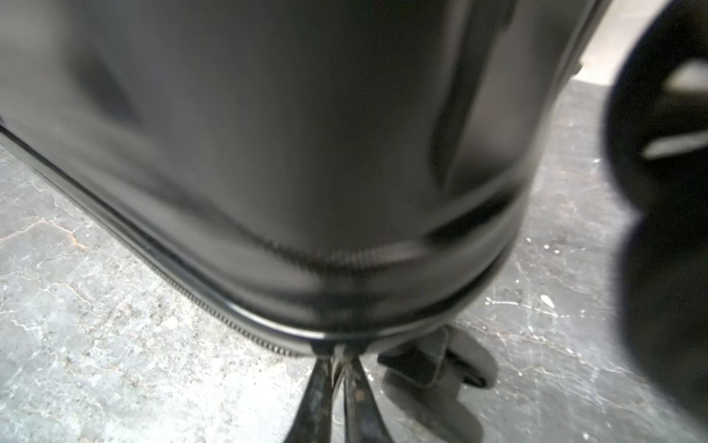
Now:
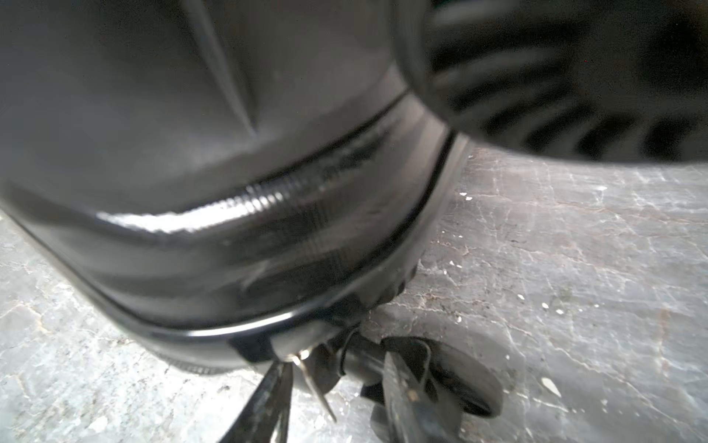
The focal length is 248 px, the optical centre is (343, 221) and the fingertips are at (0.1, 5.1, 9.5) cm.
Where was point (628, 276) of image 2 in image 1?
[607, 229]
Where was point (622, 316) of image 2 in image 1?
[600, 256]
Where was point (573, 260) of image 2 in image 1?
[569, 215]
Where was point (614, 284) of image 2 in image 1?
[597, 235]
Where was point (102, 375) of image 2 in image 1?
[160, 286]
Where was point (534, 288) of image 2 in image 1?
[538, 234]
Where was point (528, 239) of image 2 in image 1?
[536, 196]
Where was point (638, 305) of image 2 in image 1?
[612, 250]
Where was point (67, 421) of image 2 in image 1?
[136, 320]
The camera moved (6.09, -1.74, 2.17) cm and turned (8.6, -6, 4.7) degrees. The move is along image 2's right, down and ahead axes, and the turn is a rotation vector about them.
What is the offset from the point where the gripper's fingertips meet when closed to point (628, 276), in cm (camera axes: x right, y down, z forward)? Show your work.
Same point in image 1: (607, 229)
Lens distortion: small
With the camera's turn undone = (607, 229) rotated by (-8.6, 6, -4.7) degrees = (674, 244)
Parallax in x = 674 - 628 = 46 px
Pixels from centre = 674 - 343 = 331 px
Depth = (focal length * move right - pixels from centre * move ahead) / parallax = (248 * 6.09 - 331 * 2.17) / 46 = (1510.32 - 718.27) / 46 = 792.05 / 46 = 17.2 cm
Right of the camera: about 19.8 cm
Down from the camera: about 3.6 cm
From the fingertips = (right, down, depth) - fingertips = (19.8, 3.6, 17.2) - (0.1, 5.1, 9.5) = (19.7, -1.5, 7.7) cm
Between the fingers? no
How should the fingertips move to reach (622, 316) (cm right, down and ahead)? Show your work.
Same point in image 1: (600, 256)
Lens distortion: small
With the camera's turn undone = (600, 256) rotated by (-8.6, 6, -4.7) degrees = (674, 276)
Parallax in x = 674 - 622 = 52 px
Pixels from centre = 674 - 343 = 331 px
Depth = (focal length * move right - pixels from centre * move ahead) / parallax = (248 * 6.09 - 331 * 2.17) / 52 = (1510.32 - 718.27) / 52 = 792.05 / 52 = 15.2 cm
Right of the camera: about 17.1 cm
Down from the camera: about 5.4 cm
From the fingertips = (right, down, depth) - fingertips = (17.1, 5.4, 15.2) - (0.1, 5.1, 9.5) = (17.0, 0.3, 5.7) cm
Between the fingers? no
